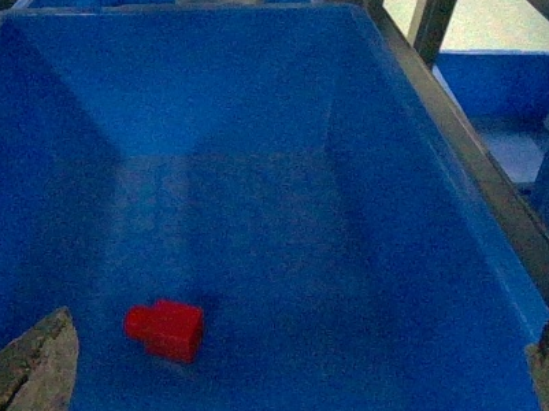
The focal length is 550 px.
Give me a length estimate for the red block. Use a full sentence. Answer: End to end, the red block spans about 6.2cm.
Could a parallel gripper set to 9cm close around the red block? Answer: Yes
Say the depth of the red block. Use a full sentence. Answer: Along the camera's viewing axis, the red block is 40.8cm out.
